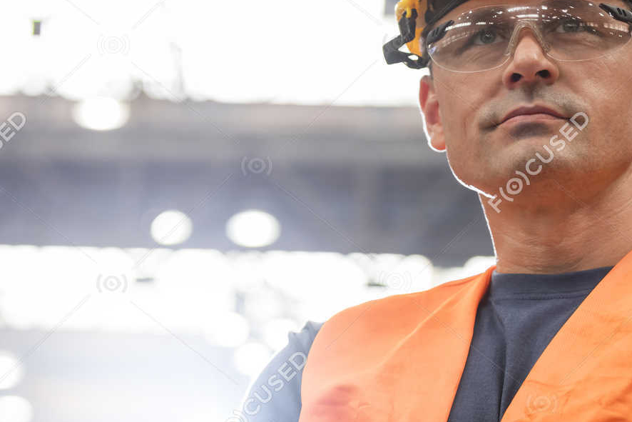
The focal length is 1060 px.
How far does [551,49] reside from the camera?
2036 millimetres

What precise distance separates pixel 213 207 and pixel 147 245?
1.12 meters

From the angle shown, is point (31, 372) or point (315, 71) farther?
point (31, 372)

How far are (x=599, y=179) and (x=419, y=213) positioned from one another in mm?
11642

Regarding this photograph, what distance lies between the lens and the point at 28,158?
504 inches

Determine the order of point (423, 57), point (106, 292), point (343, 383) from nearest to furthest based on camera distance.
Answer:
point (343, 383) < point (423, 57) < point (106, 292)

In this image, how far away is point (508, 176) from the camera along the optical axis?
6.72 ft

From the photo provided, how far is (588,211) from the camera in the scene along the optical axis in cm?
206

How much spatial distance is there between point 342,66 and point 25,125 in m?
3.84

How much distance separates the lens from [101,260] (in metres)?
14.6

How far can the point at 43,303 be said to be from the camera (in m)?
16.4

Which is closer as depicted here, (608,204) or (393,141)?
(608,204)

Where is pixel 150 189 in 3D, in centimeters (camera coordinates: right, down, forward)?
(-202, -26, 1302)

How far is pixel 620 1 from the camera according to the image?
2.11m

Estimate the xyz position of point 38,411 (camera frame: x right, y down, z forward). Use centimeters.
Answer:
(-496, 359, 1880)

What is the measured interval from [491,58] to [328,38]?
9.78 m

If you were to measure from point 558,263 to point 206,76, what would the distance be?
10633 mm

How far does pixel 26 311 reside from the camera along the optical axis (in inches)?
659

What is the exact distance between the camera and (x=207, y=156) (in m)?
12.6

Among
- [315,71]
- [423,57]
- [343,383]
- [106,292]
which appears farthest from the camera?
[106,292]

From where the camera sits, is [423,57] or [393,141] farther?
[393,141]

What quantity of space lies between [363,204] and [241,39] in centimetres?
256

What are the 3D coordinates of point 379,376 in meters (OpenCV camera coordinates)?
(0.11, 0.29, 1.86)
